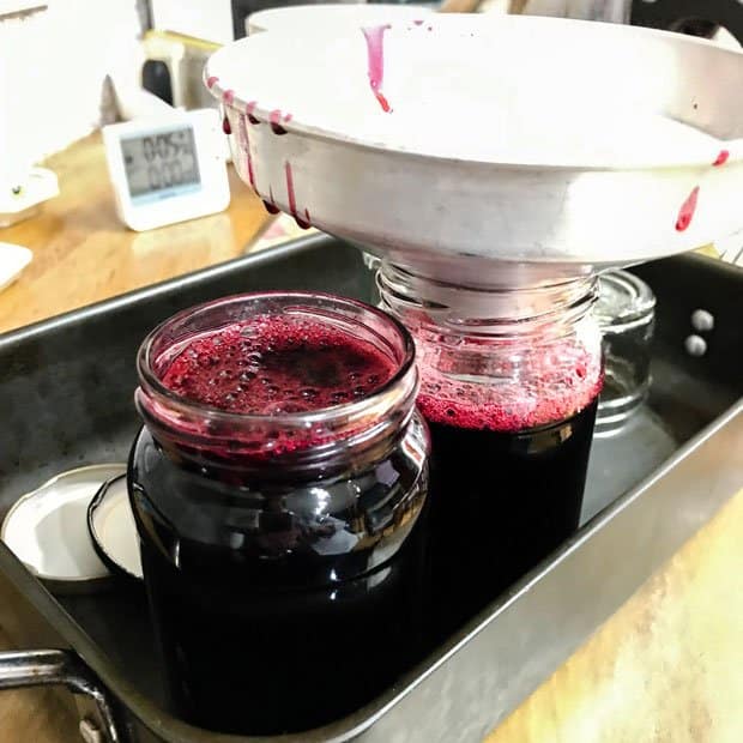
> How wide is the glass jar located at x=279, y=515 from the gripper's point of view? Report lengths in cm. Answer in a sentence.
A grasp on the glass jar located at x=279, y=515 requires a jaw opening of about 7.7 cm.
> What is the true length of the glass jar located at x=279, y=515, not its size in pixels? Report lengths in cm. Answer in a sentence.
The longest measurement of the glass jar located at x=279, y=515 is around 11.9 cm.
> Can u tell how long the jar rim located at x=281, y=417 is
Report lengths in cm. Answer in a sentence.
At its longest, the jar rim located at x=281, y=417 measures roughly 7.3 cm.
